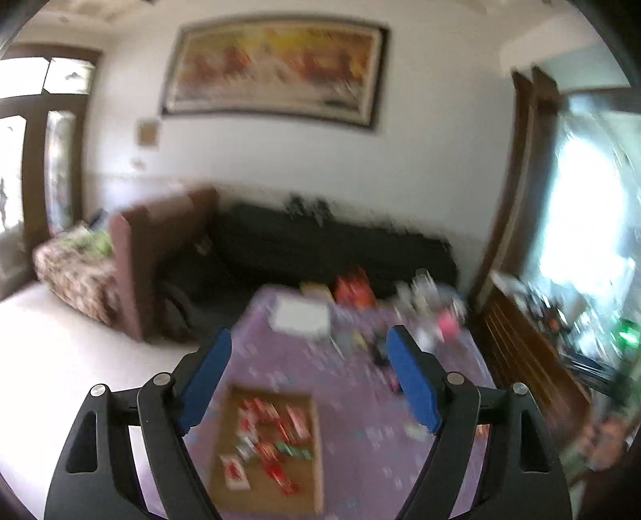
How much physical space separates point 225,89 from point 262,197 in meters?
1.003

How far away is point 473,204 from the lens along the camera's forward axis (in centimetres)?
168.4

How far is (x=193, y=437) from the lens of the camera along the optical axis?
1.189ft

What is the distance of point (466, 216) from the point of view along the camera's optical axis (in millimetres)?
1731

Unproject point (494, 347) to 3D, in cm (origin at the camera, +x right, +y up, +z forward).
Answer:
(115.4, -52.8, 115.4)

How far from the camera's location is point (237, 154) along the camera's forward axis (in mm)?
1792

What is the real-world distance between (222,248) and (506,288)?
1.963 meters

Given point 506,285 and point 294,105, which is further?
point 294,105

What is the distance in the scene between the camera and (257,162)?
1800 mm

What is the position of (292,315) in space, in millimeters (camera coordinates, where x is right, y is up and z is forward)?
(-58, -178, 830)

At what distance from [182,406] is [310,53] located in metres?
2.147

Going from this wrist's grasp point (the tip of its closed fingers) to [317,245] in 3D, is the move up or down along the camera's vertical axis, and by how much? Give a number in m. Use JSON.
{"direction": "up", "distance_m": 0.161}

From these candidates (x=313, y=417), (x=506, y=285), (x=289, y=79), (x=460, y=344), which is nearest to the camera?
(x=313, y=417)

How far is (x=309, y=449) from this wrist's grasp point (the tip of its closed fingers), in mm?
443

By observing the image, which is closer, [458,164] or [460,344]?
[460,344]

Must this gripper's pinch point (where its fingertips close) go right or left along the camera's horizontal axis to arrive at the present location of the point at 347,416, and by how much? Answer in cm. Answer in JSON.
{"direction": "right", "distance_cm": 9.0}

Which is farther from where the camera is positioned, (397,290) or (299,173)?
(299,173)

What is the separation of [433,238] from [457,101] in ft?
3.887

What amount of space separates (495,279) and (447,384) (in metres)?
1.738

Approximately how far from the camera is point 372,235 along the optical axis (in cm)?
174.0

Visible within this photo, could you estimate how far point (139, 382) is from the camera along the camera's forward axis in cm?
109.1

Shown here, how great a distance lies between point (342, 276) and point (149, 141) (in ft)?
7.135

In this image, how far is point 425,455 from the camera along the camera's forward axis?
398 millimetres

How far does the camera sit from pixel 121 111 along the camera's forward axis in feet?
5.498

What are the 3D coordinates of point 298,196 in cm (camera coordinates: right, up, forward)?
(-8.2, 49.9, 181.1)

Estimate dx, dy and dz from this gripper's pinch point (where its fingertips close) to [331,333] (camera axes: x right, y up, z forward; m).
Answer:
(0.072, -0.193, 0.653)

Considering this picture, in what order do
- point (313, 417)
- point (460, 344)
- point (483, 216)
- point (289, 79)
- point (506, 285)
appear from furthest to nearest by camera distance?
point (483, 216)
point (289, 79)
point (506, 285)
point (460, 344)
point (313, 417)
